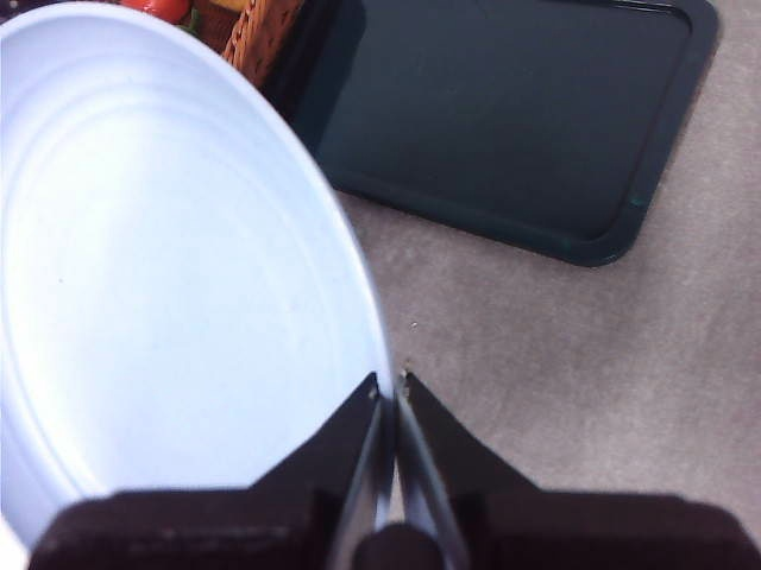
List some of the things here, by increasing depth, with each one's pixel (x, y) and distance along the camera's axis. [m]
- dark green tray: [548, 127]; 0.311 m
- brown wicker basket: [250, 40]; 0.333 m

